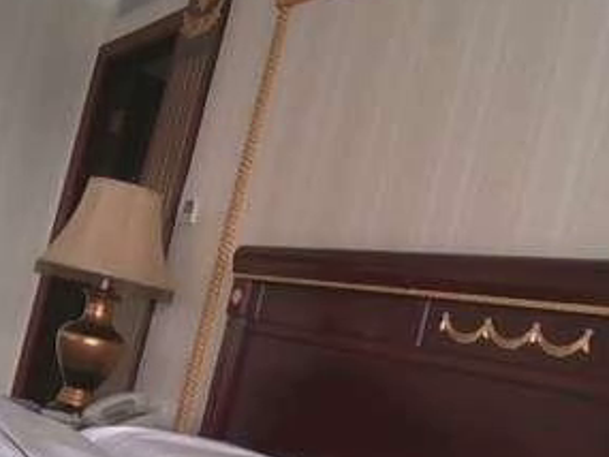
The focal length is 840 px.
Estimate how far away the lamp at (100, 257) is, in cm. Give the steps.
Actual span ≈ 59.3 cm
Endpoints: (93, 178), (112, 369)
Apparent span = √((112 - 93)² + (369 - 178)²) = 192 px
Distance = focal length · actual span / apparent span = 840 · 59.3 / 192 = 259.4 cm
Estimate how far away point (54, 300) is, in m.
3.731
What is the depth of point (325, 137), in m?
2.227
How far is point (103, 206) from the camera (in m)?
2.531
